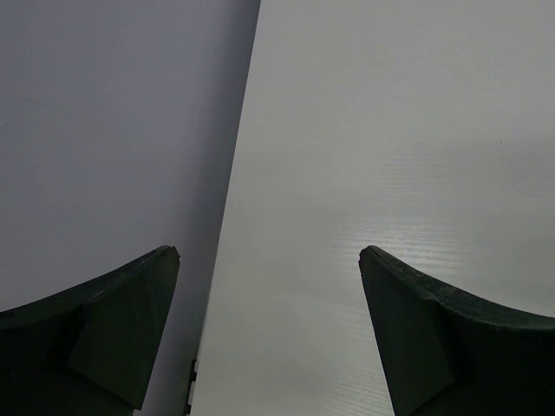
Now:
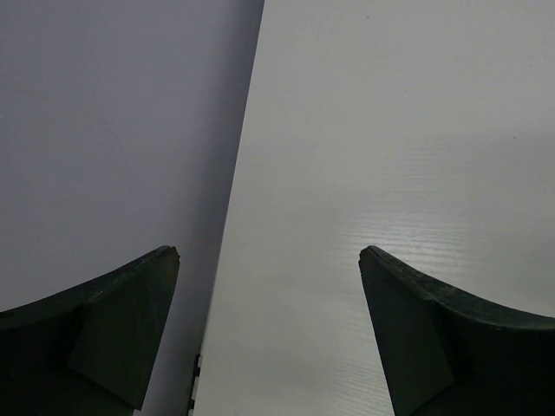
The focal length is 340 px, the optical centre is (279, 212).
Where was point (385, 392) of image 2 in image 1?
[379, 393]
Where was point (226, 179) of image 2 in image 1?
[222, 185]
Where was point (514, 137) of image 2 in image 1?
[501, 142]
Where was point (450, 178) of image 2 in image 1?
[440, 183]
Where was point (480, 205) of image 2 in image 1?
[469, 208]
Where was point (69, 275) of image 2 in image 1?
[67, 279]
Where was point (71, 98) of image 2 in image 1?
[70, 106]
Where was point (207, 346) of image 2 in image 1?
[203, 350]
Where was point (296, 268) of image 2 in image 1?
[291, 271]
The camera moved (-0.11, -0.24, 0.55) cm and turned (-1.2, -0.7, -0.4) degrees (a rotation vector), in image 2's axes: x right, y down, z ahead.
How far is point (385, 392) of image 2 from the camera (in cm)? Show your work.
In image 1: (379, 393)
Lens distortion: small
Corrected for the turn = (379, 393) rotated by (1.2, 0.7, 0.4) degrees = (381, 385)
Parallax in y = 385 - 392 = -7 px, too small to triangulate
Depth by eye ~ 24.4 cm
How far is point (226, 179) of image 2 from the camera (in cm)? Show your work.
In image 1: (222, 185)
Lens distortion: small
Corrected for the turn = (222, 185) rotated by (1.2, 0.7, 0.4) degrees = (226, 177)
Parallax in y = 177 - 179 = -2 px, too small to triangulate
Depth by eye ~ 36.7 cm
